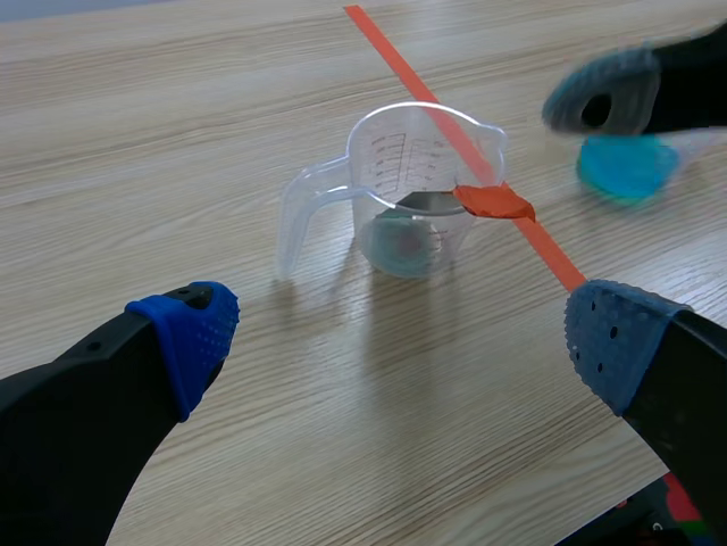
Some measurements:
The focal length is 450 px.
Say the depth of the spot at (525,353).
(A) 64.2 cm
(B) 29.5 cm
(B)
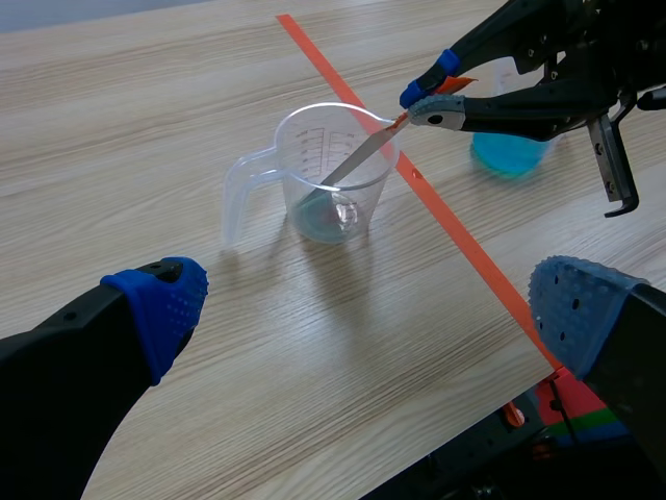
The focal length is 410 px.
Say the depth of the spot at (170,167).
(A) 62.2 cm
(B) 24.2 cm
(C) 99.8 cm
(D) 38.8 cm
(D)
